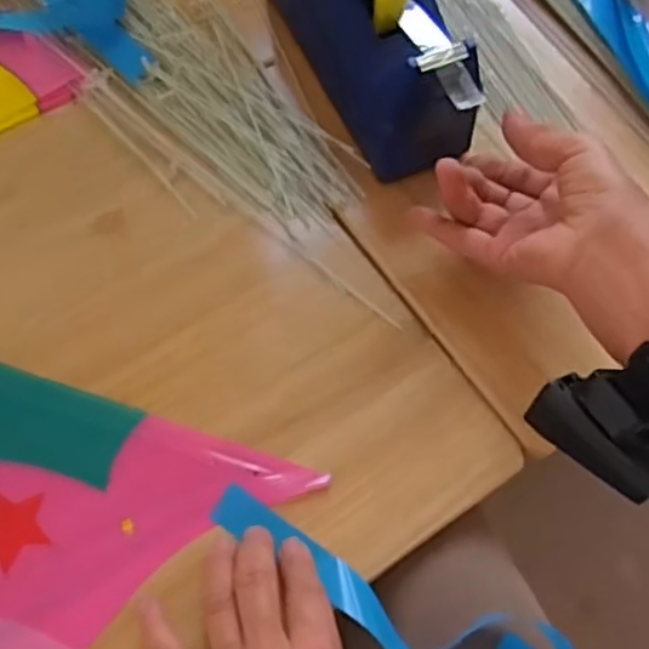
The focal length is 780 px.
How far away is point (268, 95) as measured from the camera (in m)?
0.562

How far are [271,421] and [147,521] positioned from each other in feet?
0.308

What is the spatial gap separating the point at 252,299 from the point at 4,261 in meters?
0.163

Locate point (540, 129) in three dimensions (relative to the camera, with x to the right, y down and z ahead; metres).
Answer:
(0.120, -0.108, 0.439)

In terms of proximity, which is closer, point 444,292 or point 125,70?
point 444,292

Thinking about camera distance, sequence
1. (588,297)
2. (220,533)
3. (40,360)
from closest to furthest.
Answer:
(588,297) < (220,533) < (40,360)

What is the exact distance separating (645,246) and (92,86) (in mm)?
391

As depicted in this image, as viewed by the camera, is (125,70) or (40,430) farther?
(125,70)

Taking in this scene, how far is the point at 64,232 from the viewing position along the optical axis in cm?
52.0

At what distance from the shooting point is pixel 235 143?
1.788 feet

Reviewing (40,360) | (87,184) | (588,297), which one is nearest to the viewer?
(588,297)

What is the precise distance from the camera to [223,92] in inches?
22.23

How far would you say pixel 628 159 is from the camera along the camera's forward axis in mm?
555

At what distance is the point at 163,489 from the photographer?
0.447 metres

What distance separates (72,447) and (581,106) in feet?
1.377

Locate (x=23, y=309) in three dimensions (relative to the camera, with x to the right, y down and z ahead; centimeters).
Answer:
(-19.1, -0.9, 49.5)

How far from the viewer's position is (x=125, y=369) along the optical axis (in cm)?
48.9

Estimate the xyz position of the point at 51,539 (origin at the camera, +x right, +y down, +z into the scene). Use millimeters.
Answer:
(-154, 122, 435)

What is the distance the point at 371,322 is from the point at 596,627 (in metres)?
0.619

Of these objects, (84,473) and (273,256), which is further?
(273,256)

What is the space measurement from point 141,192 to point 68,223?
5.2cm

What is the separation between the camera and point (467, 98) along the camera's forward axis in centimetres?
44.6

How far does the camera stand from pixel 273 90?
1.852 ft
